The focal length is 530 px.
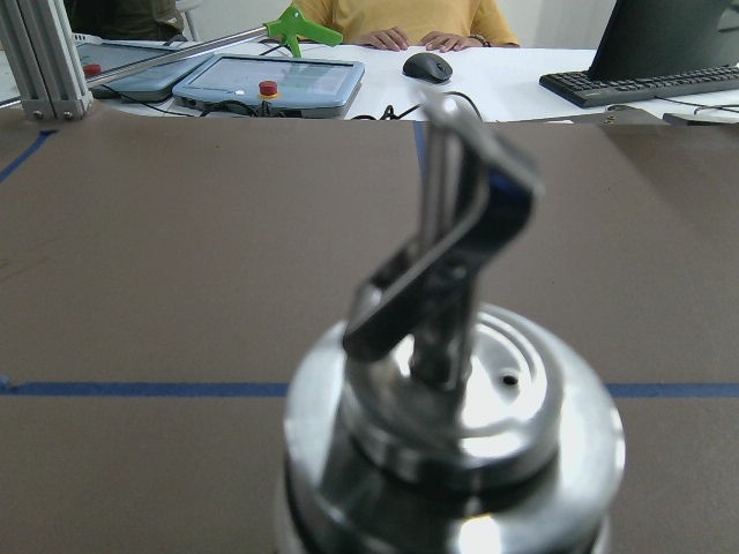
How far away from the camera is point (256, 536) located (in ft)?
0.799

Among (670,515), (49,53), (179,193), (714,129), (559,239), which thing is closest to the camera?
(670,515)

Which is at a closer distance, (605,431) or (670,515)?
(605,431)

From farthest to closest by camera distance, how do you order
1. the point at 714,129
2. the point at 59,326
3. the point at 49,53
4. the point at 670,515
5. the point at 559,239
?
the point at 714,129 → the point at 49,53 → the point at 559,239 → the point at 59,326 → the point at 670,515

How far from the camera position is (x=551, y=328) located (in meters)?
0.357

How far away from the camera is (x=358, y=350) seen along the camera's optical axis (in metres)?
0.150

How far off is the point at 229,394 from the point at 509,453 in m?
0.204

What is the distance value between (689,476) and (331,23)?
143.3 cm

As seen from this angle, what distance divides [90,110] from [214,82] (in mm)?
359

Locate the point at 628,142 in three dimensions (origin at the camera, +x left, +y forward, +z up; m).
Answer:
(-0.290, 0.600, 0.150)

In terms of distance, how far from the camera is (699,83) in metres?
1.012

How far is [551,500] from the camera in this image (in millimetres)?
146

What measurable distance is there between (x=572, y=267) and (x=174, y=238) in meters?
0.313

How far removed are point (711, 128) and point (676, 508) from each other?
54.2cm

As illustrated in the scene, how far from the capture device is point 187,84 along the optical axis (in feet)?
2.953

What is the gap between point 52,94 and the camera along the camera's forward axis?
56.6 cm

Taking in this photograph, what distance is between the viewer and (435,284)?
0.436 feet

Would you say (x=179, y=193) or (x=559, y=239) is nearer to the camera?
(x=559, y=239)

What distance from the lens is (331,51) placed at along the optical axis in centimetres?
114.6

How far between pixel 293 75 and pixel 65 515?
847 mm

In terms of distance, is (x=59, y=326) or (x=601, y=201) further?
(x=601, y=201)

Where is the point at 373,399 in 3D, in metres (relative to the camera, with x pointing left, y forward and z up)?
(-0.001, 0.154, -0.036)

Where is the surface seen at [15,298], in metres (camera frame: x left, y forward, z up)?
(0.244, 0.365, -0.016)
